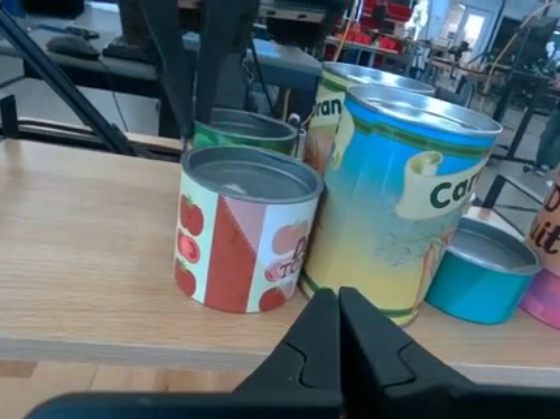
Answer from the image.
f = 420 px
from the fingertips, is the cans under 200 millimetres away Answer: yep
